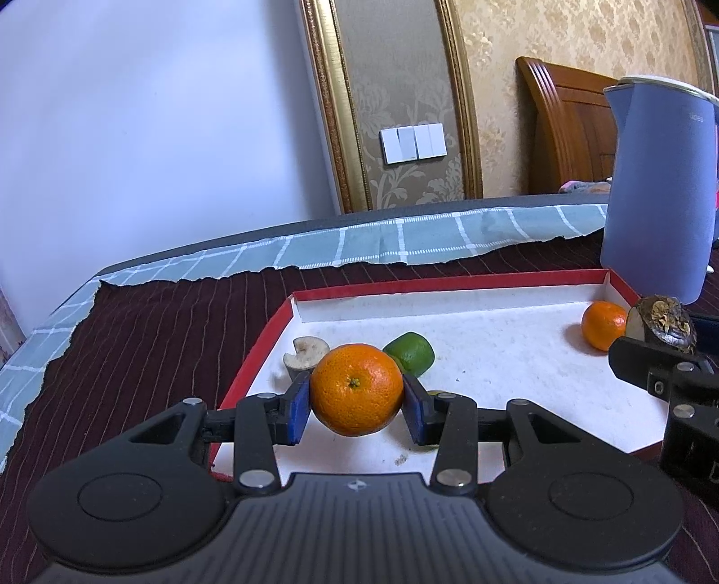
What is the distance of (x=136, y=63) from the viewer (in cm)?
59.6

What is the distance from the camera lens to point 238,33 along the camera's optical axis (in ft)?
2.079

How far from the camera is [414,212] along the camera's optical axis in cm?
55.3

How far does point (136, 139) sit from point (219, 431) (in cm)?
95.4

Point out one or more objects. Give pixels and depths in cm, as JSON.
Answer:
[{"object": "striped maroon cloth", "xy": [135, 342], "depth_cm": 35.1}, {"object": "red-rimmed white tray", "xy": [450, 285], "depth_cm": 29.2}, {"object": "blue checked cloth", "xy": [405, 243], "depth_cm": 46.7}]

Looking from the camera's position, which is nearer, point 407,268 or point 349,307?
point 349,307

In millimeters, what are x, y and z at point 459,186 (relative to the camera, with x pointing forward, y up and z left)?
(880, 314, -289)

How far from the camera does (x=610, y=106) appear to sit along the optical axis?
23.2cm

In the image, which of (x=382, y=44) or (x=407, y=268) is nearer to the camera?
(x=407, y=268)

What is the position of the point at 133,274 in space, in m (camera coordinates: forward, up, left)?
(0.593, 0.051, 0.467)

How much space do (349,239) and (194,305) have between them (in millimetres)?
246

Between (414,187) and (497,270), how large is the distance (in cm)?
55.8

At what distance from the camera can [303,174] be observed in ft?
2.809

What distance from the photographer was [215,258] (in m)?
0.553

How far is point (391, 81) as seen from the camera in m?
0.712

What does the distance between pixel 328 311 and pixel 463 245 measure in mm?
223

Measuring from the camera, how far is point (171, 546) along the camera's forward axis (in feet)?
0.123

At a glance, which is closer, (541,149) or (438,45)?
(438,45)
